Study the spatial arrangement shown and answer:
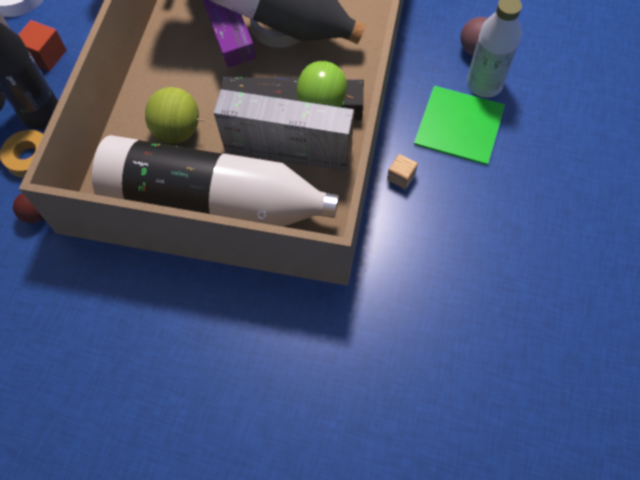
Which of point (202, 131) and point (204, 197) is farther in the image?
point (202, 131)

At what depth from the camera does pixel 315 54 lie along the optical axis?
1.02 meters

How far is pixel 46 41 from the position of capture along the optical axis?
0.99m

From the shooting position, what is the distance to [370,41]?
103.3 cm

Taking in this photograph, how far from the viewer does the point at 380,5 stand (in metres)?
1.06

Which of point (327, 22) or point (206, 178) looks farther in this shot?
point (327, 22)

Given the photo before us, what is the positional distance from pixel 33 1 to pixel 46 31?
0.371 feet

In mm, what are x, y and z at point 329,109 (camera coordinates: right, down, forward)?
(12, -168, 859)

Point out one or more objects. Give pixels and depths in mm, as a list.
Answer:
- cube (43, 44): 984 mm
- block (402, 171): 899 mm

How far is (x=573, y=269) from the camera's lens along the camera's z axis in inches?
34.07

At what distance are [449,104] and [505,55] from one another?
0.11 m

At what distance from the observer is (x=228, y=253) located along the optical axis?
0.84 m

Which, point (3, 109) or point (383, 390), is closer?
point (383, 390)

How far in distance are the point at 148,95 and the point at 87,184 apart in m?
0.17

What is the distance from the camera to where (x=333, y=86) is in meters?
0.87

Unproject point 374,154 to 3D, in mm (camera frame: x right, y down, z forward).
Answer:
(77, -122, 947)

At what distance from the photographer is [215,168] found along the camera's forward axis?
83.4cm

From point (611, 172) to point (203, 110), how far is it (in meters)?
0.59
